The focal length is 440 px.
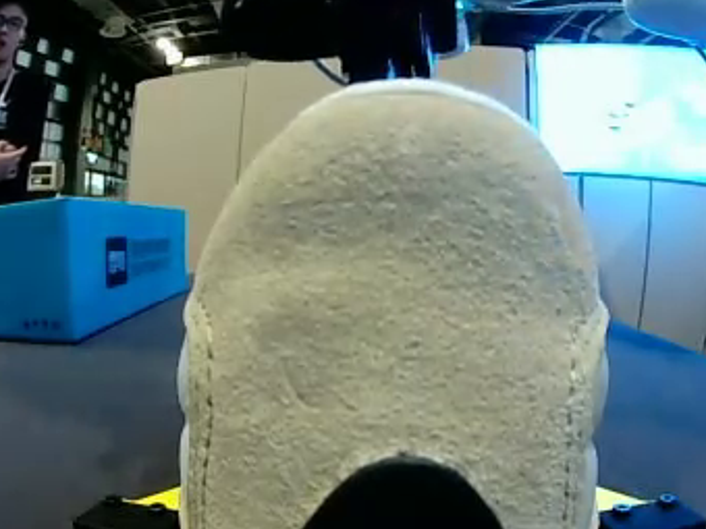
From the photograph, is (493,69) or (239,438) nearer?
(239,438)

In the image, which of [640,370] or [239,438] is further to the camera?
[640,370]

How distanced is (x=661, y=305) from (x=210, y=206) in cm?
269.8

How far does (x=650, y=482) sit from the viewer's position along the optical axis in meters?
0.15

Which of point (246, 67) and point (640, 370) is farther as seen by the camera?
point (246, 67)

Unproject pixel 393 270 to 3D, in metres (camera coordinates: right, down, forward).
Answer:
(0.006, 0.001, 0.068)

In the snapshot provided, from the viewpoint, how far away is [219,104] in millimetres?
2435

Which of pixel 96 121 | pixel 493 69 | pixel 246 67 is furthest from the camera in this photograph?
pixel 96 121

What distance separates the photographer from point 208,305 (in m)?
0.07

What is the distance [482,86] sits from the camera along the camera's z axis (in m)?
2.02

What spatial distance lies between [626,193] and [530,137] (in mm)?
2538

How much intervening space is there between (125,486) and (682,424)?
12.11 inches

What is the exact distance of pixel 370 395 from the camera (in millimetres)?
64

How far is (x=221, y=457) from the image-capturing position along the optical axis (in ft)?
0.21

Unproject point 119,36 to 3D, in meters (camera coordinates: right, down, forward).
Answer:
(-3.170, -3.123, 4.721)

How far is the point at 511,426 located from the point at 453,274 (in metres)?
0.03

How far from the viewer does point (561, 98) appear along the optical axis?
1.78m

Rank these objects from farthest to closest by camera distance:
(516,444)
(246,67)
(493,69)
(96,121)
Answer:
(96,121) > (246,67) > (493,69) > (516,444)

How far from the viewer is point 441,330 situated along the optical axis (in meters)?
0.07

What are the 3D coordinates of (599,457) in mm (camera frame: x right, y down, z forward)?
(122, 94, 178)

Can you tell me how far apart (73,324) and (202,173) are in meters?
2.28

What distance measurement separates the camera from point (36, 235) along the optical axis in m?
0.35

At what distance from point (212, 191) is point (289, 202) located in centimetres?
257.0
